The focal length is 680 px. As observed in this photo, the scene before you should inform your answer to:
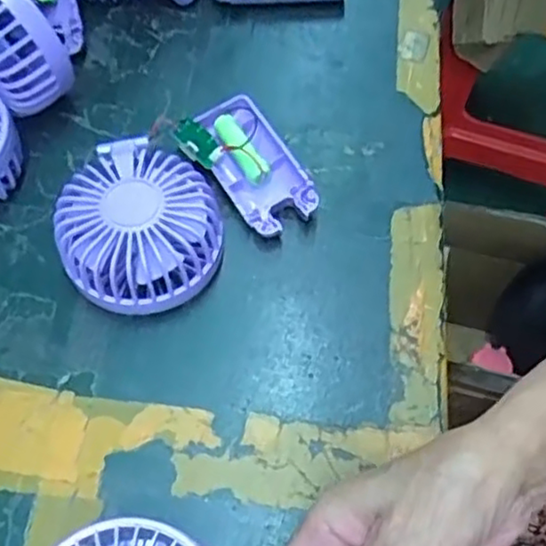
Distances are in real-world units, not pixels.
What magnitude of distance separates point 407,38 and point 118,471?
0.336 metres

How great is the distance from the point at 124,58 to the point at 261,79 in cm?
9.4

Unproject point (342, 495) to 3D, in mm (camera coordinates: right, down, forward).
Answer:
(29, 92, 278)

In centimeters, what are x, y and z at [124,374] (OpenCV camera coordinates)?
(-7.8, 5.4, 36.1)

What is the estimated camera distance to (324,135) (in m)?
0.427

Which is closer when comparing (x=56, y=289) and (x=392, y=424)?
(x=392, y=424)

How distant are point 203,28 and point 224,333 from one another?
230 millimetres

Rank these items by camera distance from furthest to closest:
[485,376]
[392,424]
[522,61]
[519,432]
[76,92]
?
1. [522,61]
2. [485,376]
3. [76,92]
4. [392,424]
5. [519,432]

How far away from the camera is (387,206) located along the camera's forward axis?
0.408 m

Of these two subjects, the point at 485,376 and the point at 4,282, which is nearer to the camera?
the point at 4,282

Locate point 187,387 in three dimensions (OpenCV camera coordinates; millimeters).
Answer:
(-45, 60, 356)

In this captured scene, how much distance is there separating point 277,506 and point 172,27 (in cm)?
32.6

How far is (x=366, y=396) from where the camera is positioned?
1.157 feet

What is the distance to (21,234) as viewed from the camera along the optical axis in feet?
1.320

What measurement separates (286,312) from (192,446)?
0.089 metres

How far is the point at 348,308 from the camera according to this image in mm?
378

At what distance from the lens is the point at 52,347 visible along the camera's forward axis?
1.207 feet

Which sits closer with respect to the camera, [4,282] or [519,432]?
[519,432]

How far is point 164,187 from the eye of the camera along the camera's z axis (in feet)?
1.183

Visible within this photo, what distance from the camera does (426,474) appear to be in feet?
0.865

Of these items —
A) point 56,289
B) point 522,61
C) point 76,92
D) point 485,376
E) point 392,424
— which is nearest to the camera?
point 392,424

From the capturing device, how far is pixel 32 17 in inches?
14.81

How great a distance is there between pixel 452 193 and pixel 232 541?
100.3 cm
